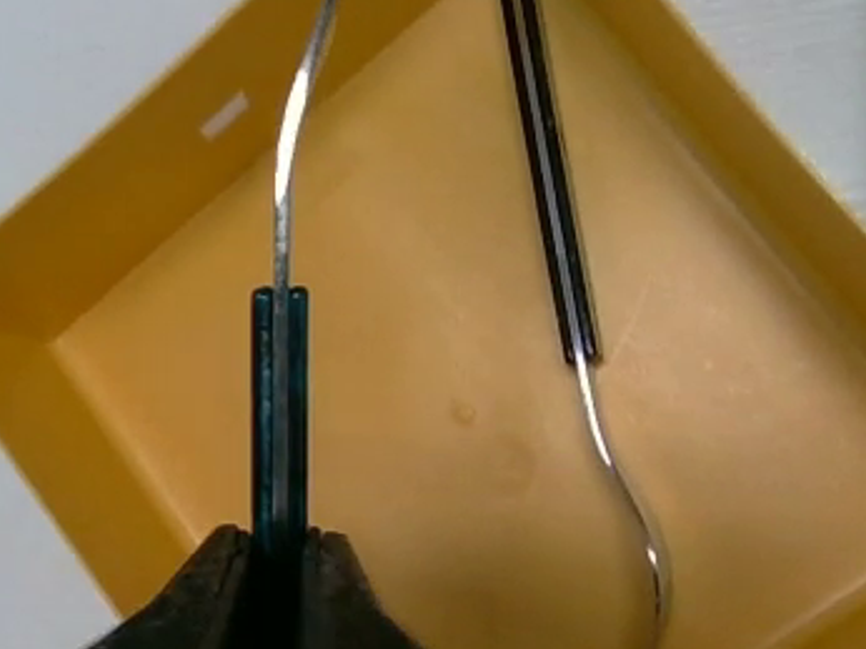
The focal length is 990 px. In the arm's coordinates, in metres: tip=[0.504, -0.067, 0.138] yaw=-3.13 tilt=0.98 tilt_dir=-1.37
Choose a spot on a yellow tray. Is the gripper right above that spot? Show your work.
Yellow tray: pixel (862, 494)
Going straight down, the gripper lands at: (422, 533)
Error right in the picture ≈ 0.107 m
Error up in the picture ≈ 0.011 m
Picture right, in the arm's axes = (cos(yaw), sin(yaw)) = (cos(-3.13), sin(-3.13)) = (-1.000, -0.012)
Picture up, in the arm's axes = (-sin(yaw), cos(yaw)) = (0.012, -1.000)
Move = error right · picture right + error up · picture up = 0.107 · (-1.000, -0.012) + 0.011 · (0.012, -1.000) = (-0.107, -0.012) m
Goal = tip + move = (0.504, -0.067) + (-0.107, -0.012) = (0.397, -0.079) m
Distance to move = √((-0.107)² + (-0.012)²) = 0.108 m
Lined up (within 0.02 m)? 0.108 ≥ 0.02, so no
